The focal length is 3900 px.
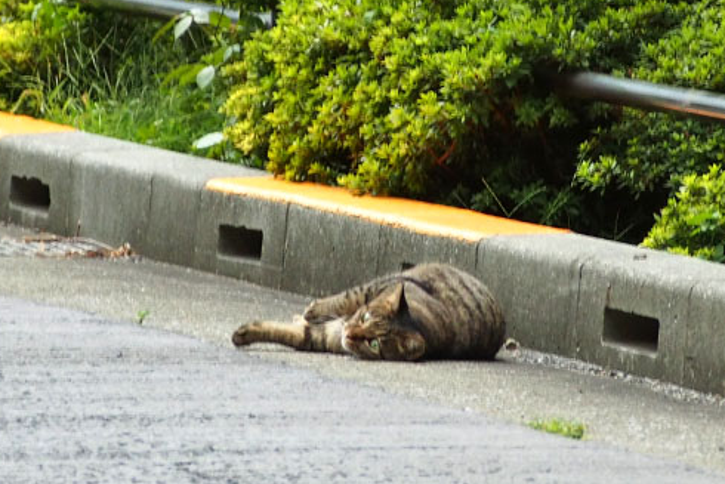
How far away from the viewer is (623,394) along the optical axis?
12.4 meters

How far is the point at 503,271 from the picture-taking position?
14255mm

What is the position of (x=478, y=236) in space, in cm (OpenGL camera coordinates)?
(43, 2, -1458)

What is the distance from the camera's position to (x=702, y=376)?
12655mm

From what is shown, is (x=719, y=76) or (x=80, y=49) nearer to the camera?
(x=719, y=76)

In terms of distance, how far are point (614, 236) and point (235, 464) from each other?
632 centimetres

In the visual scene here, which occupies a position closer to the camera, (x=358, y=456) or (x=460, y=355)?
(x=358, y=456)

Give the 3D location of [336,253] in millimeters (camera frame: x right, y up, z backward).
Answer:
(-104, -48, -15720)

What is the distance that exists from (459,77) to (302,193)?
1231 millimetres

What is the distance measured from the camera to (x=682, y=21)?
1614 centimetres

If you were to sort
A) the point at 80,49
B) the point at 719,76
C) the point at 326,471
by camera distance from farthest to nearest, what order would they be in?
the point at 80,49 → the point at 719,76 → the point at 326,471

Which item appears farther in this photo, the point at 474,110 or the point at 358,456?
the point at 474,110

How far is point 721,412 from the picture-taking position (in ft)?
39.4

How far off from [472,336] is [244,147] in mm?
4667

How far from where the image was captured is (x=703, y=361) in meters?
12.6

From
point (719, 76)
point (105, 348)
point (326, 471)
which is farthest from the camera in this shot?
point (719, 76)

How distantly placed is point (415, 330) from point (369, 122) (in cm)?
328

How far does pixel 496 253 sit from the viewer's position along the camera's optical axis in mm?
14333

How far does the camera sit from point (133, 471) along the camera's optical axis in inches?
376

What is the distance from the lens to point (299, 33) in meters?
17.3

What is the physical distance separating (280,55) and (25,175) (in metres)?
2.23

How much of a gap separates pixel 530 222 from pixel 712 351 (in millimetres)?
3666

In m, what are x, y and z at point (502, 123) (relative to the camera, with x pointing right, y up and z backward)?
(0.58, 0.49, -16.14)
